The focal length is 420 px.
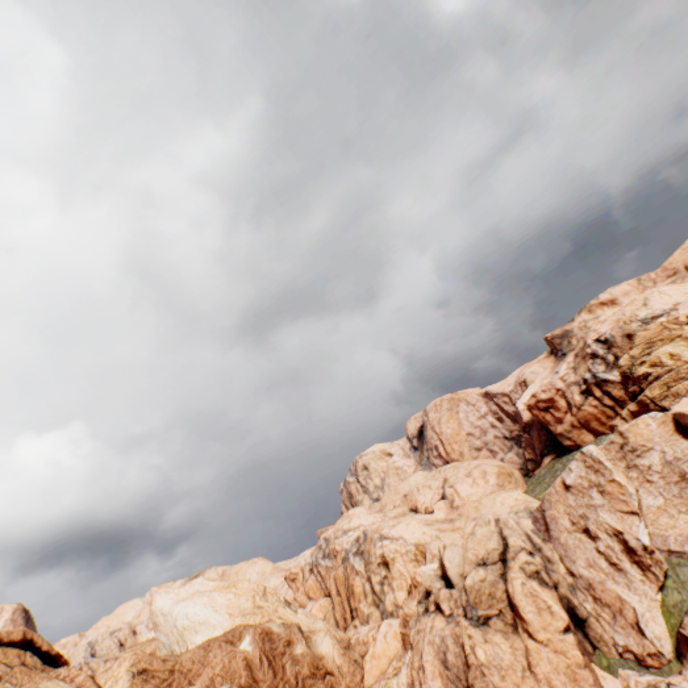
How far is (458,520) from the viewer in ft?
239

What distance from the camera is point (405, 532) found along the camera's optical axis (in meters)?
67.4

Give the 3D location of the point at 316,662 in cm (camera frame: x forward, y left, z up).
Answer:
(4500, 306, -3358)

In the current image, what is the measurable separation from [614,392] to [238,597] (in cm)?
6203

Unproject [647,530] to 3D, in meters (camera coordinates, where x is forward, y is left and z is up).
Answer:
(20.35, -14.05, -8.67)

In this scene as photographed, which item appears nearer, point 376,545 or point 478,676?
point 478,676

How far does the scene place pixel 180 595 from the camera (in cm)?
5631

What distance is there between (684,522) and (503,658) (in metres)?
10.4

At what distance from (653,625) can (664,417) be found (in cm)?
976

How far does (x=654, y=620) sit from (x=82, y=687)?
46952 mm

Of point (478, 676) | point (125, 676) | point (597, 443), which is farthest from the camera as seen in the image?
point (597, 443)

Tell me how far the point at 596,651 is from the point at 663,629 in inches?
119

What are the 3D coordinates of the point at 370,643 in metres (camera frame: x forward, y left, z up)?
(52.74, -3.06, -36.91)

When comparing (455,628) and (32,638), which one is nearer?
(455,628)

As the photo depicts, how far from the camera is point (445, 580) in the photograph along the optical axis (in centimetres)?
2751

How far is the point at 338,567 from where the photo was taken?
73689 mm

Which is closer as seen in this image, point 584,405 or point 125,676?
point 125,676

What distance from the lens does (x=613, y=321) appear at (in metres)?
70.9

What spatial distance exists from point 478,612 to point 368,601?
4905 cm

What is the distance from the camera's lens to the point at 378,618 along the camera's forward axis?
62676mm

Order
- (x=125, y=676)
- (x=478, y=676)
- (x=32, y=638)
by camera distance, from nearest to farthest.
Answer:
(x=478, y=676)
(x=32, y=638)
(x=125, y=676)

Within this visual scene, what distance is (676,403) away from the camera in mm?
23642

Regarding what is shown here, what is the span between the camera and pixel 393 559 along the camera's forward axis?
213 ft
